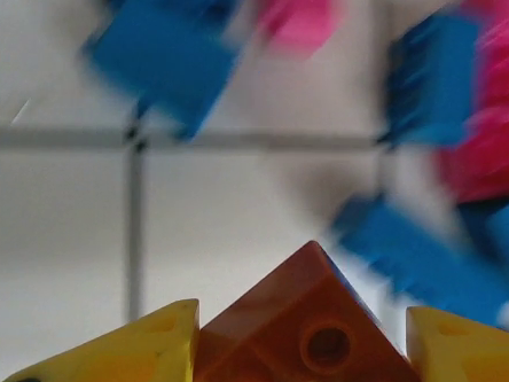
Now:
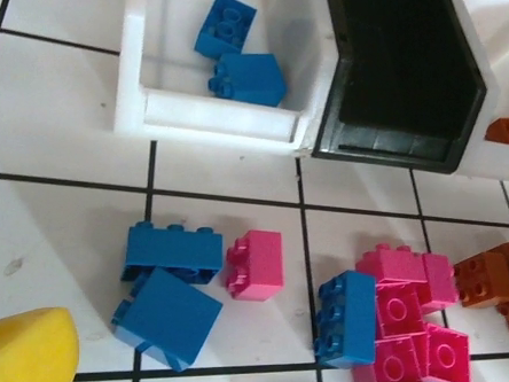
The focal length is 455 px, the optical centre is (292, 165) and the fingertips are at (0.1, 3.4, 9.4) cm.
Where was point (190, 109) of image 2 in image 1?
out of view
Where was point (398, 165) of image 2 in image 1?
out of view
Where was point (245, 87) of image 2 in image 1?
out of view
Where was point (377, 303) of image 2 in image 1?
[483, 60]
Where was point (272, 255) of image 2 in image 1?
out of view
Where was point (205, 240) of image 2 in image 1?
out of view
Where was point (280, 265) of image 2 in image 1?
out of view
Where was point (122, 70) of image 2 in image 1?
out of view
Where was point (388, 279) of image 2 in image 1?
[505, 24]
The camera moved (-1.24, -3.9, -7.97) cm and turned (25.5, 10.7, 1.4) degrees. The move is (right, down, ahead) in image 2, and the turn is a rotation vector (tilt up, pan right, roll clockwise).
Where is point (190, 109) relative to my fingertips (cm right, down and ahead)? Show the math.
Match in image 1: out of view, so can't triangulate
Estimated depth ≈ 25.9 cm
Right of the camera = (x − centre x) × depth ÷ focal length = (190 − 292) × 25.9 ÷ 455 = -5.8 cm
Down from the camera = (y − centre y) × depth ÷ focal length = (109 − 165) × 25.9 ÷ 455 = -3.2 cm
From the fingertips = (right, down, depth) − fingertips = (-5.8, -3.2, 25.9) − (0.1, 3.4, 9.4) = (-5.9, -6.6, 16.5) cm
Would closing now pinch that exact spot? no
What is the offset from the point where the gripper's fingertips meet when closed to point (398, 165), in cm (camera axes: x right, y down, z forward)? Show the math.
Match in image 1: out of view, so can't triangulate
Estimated depth ≈ 32.5 cm
Right of the camera = (x − centre x) × depth ÷ focal length = (398 − 292) × 32.5 ÷ 455 = 7.6 cm
Down from the camera = (y − centre y) × depth ÷ focal length = (165 − 165) × 32.5 ÷ 455 = 0.0 cm
From the fingertips = (right, down, depth) − fingertips = (7.6, 0.0, 32.5) − (0.1, 3.4, 9.4) = (7.5, -3.4, 23.1) cm
Would closing now pinch that exact spot? no
